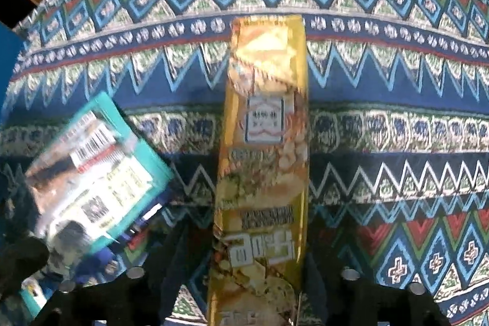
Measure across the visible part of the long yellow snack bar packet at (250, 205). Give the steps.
Real size ≈ 3.9 cm
Endpoints: (215, 203), (307, 209)
Size in the image = √((307 − 215)² + (209 − 203)²) = 92 px
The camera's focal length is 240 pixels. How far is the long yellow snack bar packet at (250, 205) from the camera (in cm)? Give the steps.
Distance = focal length × real size ÷ size in the image = 240 × 3.9 ÷ 92 = 10.2 cm
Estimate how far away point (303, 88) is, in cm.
10.6
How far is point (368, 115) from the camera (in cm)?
13.0
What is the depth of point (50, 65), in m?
0.15
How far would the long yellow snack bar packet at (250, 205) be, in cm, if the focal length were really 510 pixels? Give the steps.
Distance = focal length × real size ÷ size in the image = 510 × 3.9 ÷ 92 = 21.6 cm
